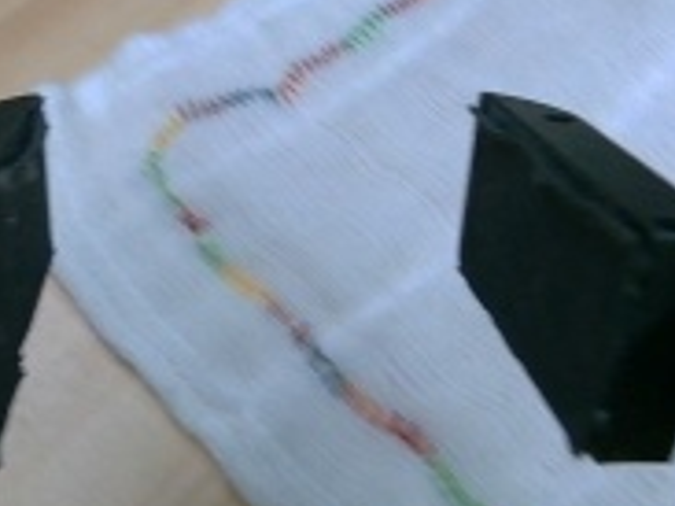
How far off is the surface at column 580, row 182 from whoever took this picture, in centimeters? 7.9 centimeters
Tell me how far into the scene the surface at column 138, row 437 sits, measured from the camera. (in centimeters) 16.1 centimeters
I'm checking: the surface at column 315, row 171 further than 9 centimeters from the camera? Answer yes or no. Yes
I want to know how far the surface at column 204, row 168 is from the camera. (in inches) 7.4 inches
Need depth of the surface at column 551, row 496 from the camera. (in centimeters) 16.3 centimeters
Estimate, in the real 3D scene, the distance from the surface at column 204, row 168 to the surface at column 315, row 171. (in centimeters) 2.6 centimeters
